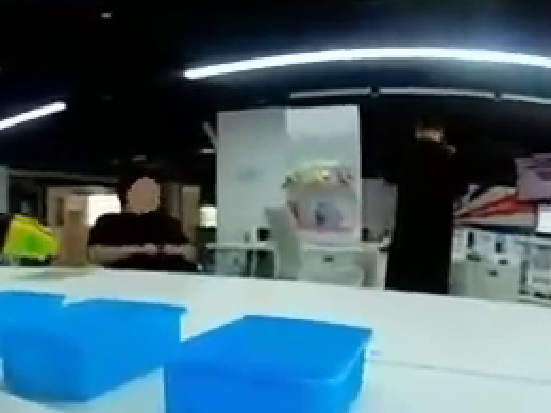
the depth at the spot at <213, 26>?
From the look of it, the spot at <213, 26> is 350.2cm from the camera.
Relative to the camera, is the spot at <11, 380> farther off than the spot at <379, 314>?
nope
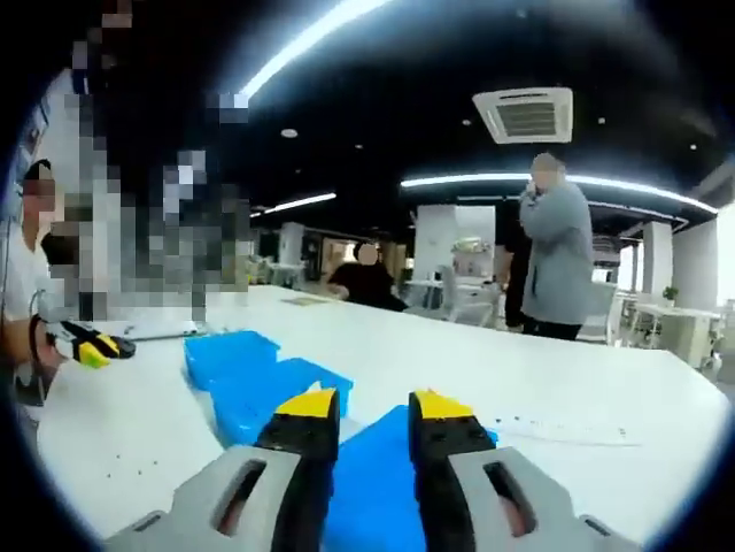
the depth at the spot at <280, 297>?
From the look of it, the spot at <280, 297> is 124.0cm from the camera.
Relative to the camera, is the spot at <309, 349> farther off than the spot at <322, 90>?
nope
